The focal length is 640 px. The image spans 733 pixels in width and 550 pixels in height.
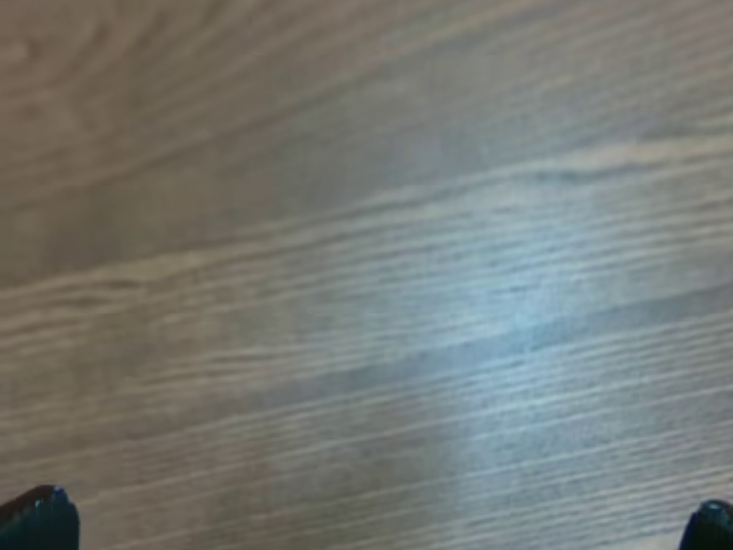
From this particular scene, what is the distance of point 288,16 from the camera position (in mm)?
310

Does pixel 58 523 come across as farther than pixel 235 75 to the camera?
No

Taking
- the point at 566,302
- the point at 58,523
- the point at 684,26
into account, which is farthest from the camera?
the point at 684,26

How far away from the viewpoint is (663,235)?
27.0cm

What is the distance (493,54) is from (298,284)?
13.9 centimetres

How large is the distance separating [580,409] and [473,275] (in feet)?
0.23

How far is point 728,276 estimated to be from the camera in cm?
26.4

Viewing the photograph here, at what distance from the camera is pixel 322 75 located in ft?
0.99

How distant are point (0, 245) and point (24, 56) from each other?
0.313 feet

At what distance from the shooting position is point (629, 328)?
10.33 inches

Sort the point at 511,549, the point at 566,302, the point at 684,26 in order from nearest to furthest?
the point at 511,549 → the point at 566,302 → the point at 684,26

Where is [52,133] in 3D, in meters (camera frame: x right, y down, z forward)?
(-0.147, -0.066, 0.306)

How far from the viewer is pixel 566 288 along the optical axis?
0.881 feet

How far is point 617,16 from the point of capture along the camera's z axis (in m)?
0.30

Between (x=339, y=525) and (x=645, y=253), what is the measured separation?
17.0 cm

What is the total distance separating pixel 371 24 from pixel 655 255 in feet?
0.55

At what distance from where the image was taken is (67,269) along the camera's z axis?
0.29 meters

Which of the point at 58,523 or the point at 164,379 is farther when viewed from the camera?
the point at 164,379

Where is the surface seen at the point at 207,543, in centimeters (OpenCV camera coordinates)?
(-6.4, 10.9, 25.7)

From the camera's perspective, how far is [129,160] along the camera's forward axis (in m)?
0.30

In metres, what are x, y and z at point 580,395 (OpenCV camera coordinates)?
(0.088, 0.049, 0.258)

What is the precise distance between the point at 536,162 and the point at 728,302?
9.9 centimetres

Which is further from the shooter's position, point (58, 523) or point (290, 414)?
point (290, 414)
